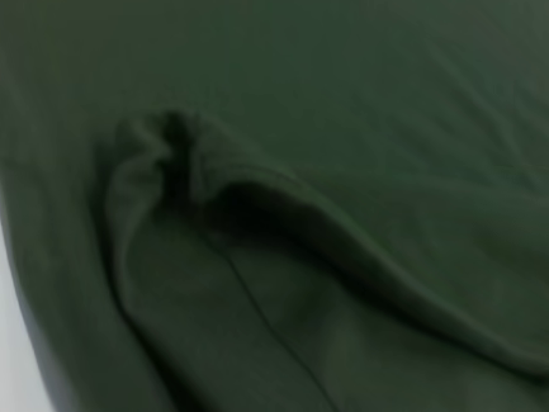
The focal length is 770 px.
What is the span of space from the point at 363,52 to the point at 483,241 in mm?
109

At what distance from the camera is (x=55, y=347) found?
19.5 cm

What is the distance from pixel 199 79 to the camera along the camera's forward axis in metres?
0.294

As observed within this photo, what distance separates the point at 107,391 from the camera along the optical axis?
19.4cm

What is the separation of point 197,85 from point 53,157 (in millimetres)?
75

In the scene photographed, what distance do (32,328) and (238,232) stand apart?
76 millimetres

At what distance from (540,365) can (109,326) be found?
0.534ft

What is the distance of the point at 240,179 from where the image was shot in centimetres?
24.5

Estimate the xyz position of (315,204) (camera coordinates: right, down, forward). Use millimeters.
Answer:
(13, 0, 251)

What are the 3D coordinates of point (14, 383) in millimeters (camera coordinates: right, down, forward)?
(-64, 44, 186)

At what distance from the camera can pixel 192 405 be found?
8.06 inches

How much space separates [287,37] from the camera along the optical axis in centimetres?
34.5

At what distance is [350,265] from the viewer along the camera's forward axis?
0.850 feet

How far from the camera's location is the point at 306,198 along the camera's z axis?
251mm

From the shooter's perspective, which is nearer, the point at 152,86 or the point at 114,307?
the point at 114,307

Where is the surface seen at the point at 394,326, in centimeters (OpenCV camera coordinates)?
(4.0, 4.0, 26.1)

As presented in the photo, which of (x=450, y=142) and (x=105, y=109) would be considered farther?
(x=450, y=142)

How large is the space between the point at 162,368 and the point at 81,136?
83mm

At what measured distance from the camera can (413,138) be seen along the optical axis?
1.126ft

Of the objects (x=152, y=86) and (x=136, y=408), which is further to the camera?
(x=152, y=86)

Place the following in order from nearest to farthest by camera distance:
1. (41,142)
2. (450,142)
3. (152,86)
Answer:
1. (41,142)
2. (152,86)
3. (450,142)

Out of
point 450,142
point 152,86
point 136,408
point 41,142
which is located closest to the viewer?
point 136,408

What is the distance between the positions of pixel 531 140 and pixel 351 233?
0.179 metres
